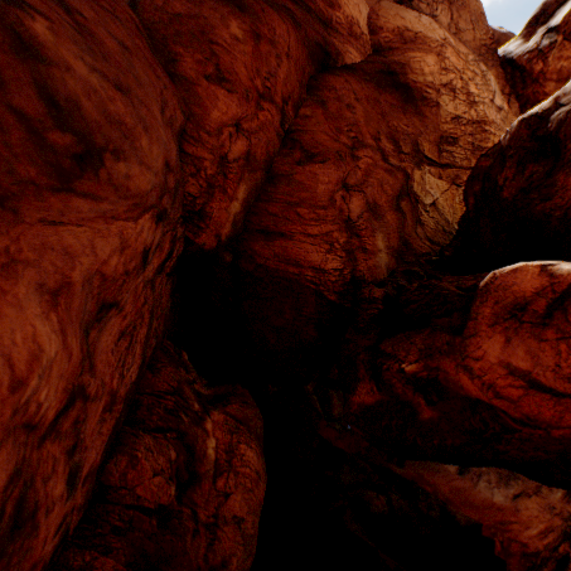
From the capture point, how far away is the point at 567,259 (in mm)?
10164

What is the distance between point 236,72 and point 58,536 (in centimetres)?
1434

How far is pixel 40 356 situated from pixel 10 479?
84.9 inches

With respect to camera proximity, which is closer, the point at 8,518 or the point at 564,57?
the point at 8,518

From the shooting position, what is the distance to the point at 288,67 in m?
14.9

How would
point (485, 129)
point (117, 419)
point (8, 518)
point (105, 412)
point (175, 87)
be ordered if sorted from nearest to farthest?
1. point (8, 518)
2. point (105, 412)
3. point (117, 419)
4. point (175, 87)
5. point (485, 129)

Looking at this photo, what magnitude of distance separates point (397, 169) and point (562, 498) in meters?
12.4

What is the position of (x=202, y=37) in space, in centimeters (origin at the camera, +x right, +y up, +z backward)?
(-291, 871, -1353)

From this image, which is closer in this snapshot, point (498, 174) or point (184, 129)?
point (498, 174)

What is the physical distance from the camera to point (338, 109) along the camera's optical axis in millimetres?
15615

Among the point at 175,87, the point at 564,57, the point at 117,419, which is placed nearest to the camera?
the point at 117,419

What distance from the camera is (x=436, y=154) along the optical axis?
57.7 ft

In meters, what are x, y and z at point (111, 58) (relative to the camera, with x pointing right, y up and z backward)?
(-4.57, 5.99, -10.19)

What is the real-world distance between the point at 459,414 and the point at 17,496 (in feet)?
31.7

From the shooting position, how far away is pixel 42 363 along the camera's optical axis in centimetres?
776

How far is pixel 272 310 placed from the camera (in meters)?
16.2

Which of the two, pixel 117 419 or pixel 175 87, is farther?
pixel 175 87

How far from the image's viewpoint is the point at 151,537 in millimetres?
11353

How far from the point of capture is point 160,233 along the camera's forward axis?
12.0 m

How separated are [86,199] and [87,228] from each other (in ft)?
2.14

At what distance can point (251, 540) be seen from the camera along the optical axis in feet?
43.1

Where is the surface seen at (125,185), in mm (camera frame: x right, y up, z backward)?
(-3932, 2473, -9747)

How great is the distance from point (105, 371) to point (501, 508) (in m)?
11.9
